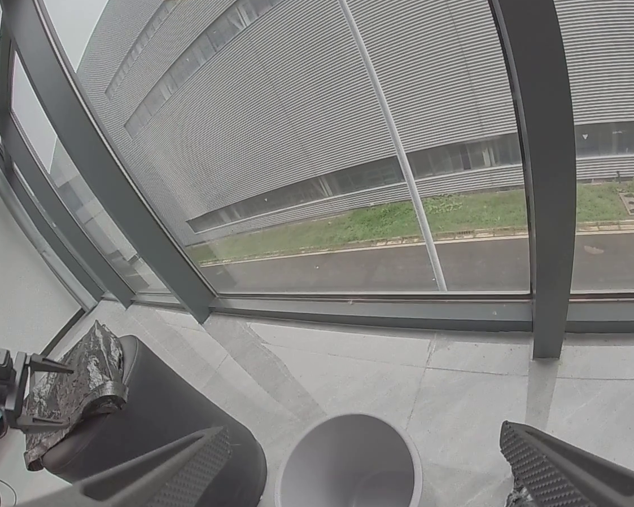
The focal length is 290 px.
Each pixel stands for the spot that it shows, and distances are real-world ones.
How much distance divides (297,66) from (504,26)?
42.3 cm

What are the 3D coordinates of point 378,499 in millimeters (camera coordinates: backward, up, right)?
(-461, -496, 110)

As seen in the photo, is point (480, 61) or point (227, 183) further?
point (227, 183)

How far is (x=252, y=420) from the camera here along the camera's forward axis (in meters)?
0.80

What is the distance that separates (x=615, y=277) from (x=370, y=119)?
0.66 metres

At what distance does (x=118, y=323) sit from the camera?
227.5cm

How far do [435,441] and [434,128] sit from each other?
64.6cm

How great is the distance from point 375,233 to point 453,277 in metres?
0.24

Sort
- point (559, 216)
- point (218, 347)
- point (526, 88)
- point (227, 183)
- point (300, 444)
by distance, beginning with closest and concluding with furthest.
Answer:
point (526, 88) < point (559, 216) < point (300, 444) < point (227, 183) < point (218, 347)

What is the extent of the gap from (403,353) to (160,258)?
1.14m

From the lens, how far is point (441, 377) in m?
0.63

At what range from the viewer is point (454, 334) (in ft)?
2.34

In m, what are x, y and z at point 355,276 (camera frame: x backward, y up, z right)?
(-0.911, -0.072, 0.119)

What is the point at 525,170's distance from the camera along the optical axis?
465mm

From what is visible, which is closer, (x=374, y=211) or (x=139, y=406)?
(x=139, y=406)

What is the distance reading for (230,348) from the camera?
1.17 meters

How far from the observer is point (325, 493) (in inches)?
17.35

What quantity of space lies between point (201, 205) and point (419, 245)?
775mm

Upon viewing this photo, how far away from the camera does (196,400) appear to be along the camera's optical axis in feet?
1.82

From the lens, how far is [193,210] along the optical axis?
1.09m

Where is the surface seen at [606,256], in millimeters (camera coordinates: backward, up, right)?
(-453, 8, 624)

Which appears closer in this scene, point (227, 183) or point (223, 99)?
point (223, 99)

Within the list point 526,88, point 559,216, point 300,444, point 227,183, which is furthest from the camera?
point 227,183
